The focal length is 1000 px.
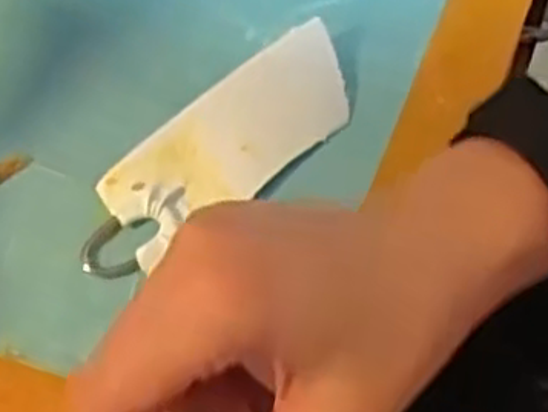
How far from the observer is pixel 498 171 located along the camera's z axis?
28.2 cm

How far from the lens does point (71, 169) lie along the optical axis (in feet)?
1.14

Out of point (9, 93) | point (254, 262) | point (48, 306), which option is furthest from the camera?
point (9, 93)

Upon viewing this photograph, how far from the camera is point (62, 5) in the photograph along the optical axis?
0.38 meters

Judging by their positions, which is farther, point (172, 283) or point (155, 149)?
point (155, 149)

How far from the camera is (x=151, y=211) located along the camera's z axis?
1.101ft

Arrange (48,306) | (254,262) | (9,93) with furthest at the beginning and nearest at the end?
(9,93)
(48,306)
(254,262)

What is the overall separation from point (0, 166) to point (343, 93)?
0.12m

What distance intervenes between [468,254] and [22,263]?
14.9cm

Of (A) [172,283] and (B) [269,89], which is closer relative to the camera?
(A) [172,283]

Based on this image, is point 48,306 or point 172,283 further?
point 48,306

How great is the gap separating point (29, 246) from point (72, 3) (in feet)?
0.33

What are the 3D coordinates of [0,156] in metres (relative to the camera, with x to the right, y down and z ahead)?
(-0.096, -0.017, 0.347)

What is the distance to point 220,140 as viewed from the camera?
0.35 meters

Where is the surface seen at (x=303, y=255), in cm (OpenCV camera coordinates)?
(0.8, 1.3, 26.0)

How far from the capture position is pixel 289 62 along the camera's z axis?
353 mm

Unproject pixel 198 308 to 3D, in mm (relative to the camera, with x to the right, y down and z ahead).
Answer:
(-19, 26, 249)

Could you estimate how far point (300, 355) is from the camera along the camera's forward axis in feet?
0.84

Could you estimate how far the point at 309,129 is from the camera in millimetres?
356

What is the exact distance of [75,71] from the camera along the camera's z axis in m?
0.36

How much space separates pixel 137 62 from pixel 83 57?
20mm

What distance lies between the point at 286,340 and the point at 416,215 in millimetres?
55

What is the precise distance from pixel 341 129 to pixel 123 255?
0.299 ft
